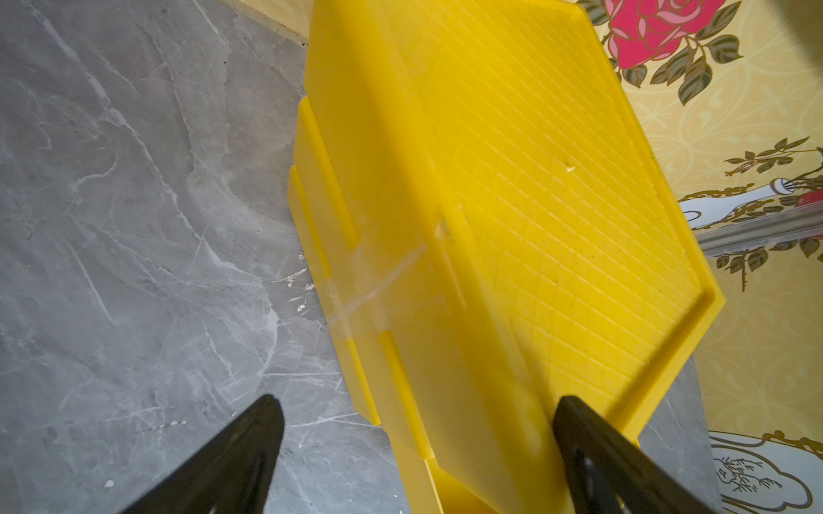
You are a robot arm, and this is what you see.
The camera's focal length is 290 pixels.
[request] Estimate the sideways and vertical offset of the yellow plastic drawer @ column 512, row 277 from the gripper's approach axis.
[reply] 3.7 centimeters right, then 3.1 centimeters up
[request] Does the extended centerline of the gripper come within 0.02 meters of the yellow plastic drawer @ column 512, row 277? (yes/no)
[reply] no
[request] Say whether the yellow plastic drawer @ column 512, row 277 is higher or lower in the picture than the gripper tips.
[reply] higher
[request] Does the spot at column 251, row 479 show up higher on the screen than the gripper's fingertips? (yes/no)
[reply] no
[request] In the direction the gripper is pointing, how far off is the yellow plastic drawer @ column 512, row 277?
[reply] 2.9 centimeters
